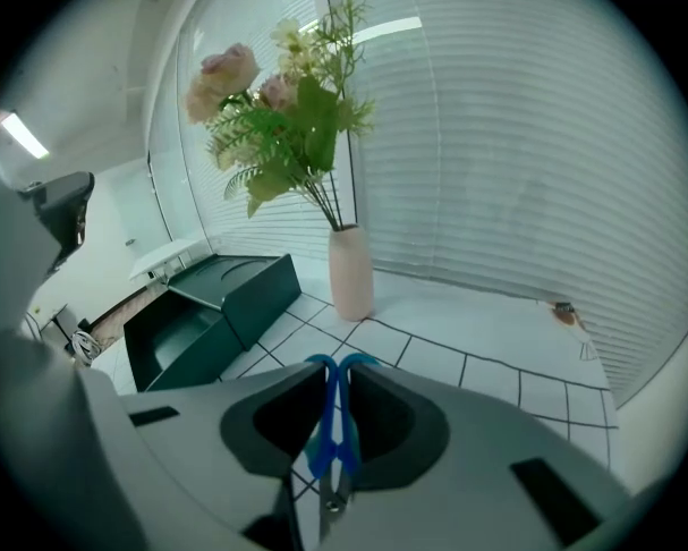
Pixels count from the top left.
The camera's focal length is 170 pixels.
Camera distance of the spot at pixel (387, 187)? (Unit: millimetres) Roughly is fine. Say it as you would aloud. three hundred three millimetres
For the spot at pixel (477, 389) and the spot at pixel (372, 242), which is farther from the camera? the spot at pixel (372, 242)
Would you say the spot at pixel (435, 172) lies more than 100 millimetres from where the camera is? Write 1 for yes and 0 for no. 1
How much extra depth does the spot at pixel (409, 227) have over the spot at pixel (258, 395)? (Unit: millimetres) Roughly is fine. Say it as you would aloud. two hundred fifty-seven millimetres
